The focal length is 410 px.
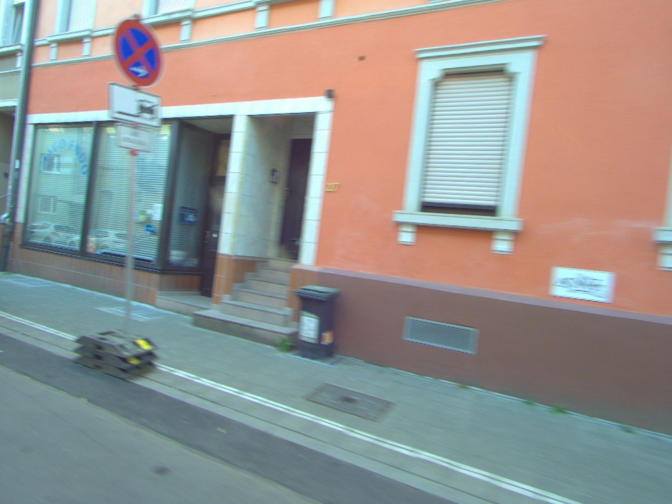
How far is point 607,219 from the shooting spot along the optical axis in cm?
467

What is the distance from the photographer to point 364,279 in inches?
226

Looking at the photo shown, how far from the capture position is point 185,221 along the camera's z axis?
25.9ft

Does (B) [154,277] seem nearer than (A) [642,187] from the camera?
No

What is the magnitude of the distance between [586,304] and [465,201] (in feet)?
5.90

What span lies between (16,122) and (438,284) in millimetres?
10322

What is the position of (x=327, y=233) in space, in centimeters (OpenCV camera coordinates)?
(-12, -26, 612)

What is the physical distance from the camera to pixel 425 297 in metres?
5.34

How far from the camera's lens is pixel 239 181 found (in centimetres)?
684

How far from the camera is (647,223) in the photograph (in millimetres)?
4527

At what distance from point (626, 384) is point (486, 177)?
8.83 feet

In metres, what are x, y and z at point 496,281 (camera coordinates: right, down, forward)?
(1.96, 0.35, 5.12)

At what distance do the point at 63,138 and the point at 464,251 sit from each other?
8.87m

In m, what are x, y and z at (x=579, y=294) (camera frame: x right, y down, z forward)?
(2.76, 0.46, 4.75)

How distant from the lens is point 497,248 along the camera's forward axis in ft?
16.8

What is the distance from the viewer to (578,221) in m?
4.79

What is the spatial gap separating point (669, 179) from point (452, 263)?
2370 mm

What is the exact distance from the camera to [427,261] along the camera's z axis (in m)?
5.46

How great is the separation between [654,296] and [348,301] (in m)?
3.46

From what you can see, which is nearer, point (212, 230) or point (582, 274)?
point (582, 274)

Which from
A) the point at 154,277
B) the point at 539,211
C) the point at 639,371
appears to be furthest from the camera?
the point at 154,277

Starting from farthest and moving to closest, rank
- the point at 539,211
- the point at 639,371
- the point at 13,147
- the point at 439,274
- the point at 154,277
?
the point at 13,147
the point at 154,277
the point at 439,274
the point at 539,211
the point at 639,371

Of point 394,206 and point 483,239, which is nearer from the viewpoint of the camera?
point 483,239
